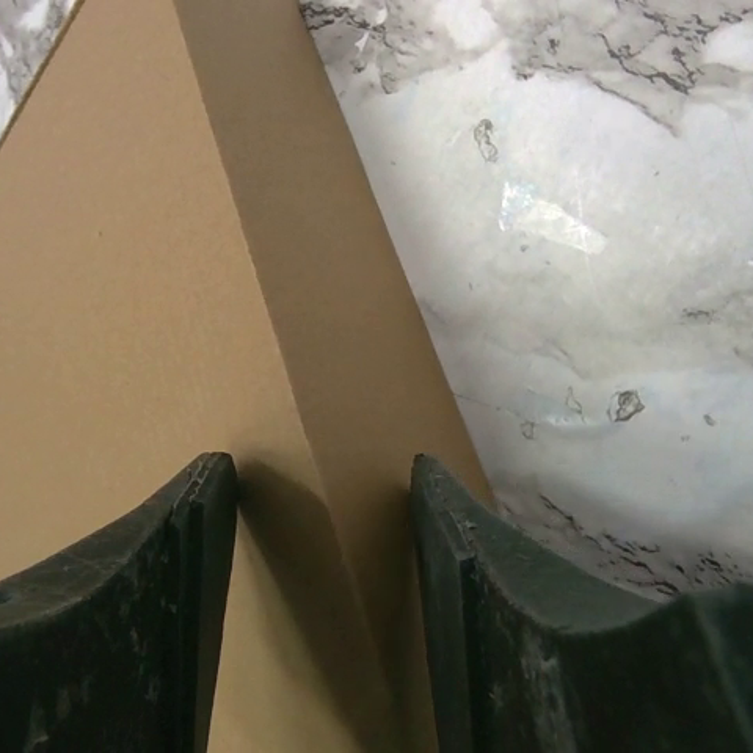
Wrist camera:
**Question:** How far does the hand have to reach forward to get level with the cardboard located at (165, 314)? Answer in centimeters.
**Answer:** 4 cm

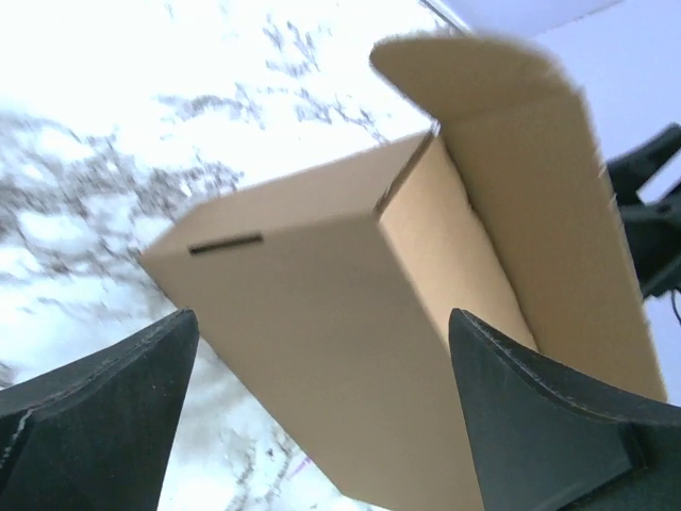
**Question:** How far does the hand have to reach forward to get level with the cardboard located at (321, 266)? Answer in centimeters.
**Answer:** 4 cm

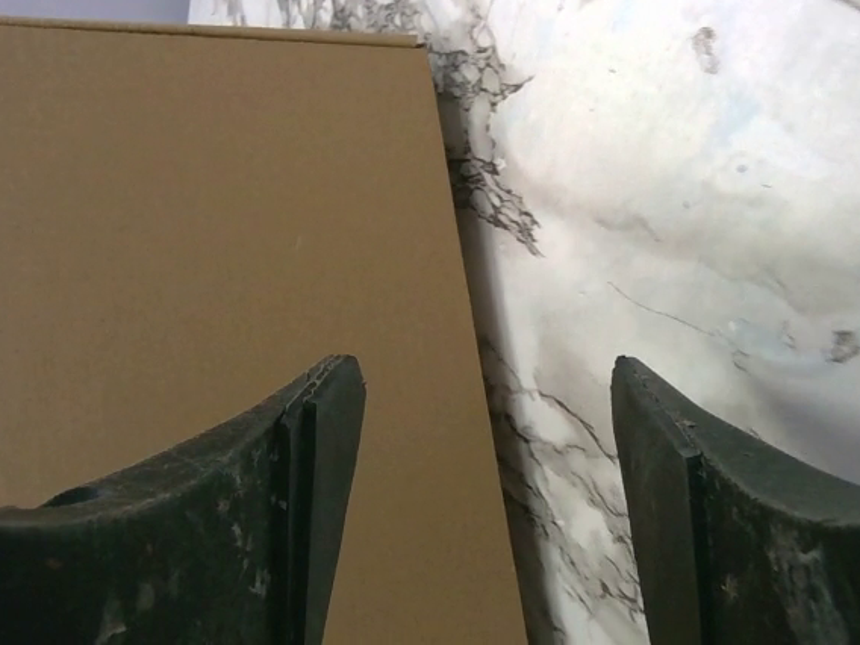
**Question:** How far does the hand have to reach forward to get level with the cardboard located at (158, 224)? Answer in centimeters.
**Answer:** 6 cm

